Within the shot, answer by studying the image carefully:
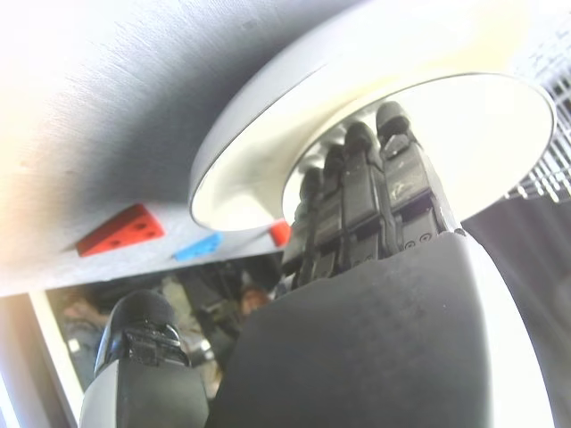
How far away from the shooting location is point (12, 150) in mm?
91

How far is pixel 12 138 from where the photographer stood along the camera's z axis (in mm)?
87

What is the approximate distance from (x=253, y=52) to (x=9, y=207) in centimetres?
11.5

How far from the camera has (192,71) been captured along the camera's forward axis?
99 millimetres

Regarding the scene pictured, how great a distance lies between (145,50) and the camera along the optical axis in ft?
0.27

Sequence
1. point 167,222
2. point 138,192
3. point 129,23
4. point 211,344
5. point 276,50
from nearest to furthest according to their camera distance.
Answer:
point 129,23, point 276,50, point 138,192, point 167,222, point 211,344

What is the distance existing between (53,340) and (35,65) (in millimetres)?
523

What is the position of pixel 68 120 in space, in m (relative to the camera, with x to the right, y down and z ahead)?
(-0.076, -0.034, 0.092)

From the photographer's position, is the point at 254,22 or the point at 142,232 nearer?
the point at 254,22

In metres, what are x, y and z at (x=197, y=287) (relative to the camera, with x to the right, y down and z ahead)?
(-0.814, 0.455, 2.218)

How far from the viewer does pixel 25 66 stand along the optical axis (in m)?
0.07

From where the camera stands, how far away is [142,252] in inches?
10.03

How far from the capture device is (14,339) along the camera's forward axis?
38.7cm

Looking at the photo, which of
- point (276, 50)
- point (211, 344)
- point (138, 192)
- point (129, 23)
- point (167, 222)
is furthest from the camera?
point (211, 344)

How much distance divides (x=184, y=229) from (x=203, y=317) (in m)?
2.15

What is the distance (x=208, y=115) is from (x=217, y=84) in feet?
0.06

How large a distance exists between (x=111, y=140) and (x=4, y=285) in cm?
15.0

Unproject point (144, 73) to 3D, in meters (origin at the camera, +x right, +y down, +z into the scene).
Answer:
(-0.050, -0.048, 0.090)

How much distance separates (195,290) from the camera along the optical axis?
87.18 inches

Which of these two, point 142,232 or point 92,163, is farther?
point 142,232

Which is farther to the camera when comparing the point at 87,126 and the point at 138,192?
the point at 138,192

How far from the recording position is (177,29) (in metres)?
0.08

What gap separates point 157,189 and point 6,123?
0.08m
